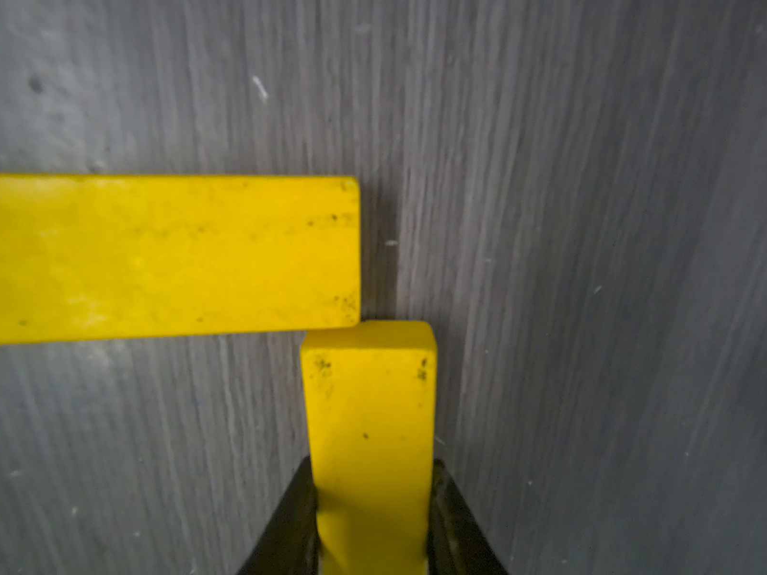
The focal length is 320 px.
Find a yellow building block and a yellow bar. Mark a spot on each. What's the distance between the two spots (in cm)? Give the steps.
Yellow building block: pixel (370, 364), depth ≈ 6.9 cm
Yellow bar: pixel (73, 256), depth ≈ 5.7 cm
Difference in the image plane ≈ 5.6 cm
Depth difference = 6.9 - 5.7 = 1.2 cm
Straight-line distance = sqrt(difference in the image plane^2 + depth difference^2) = sqrt(5.6^2 + 1.2^2) = 5.7 cm
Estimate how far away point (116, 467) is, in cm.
8.5
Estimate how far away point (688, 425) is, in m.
0.11
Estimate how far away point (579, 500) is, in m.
0.11
